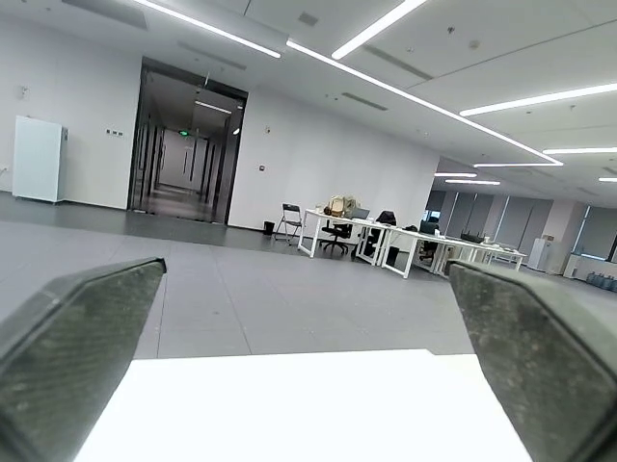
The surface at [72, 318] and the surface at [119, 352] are 2.0 cm apart.
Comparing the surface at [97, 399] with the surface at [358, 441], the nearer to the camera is the surface at [97, 399].
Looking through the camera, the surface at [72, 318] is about 6.7 cm away.
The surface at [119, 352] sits 8.2 cm from the camera.
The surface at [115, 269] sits 8.1 cm from the camera.
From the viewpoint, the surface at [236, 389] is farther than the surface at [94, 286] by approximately 30.8 cm.
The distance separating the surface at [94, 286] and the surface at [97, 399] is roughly 3.1 cm.
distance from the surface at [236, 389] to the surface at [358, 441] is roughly 16.1 cm
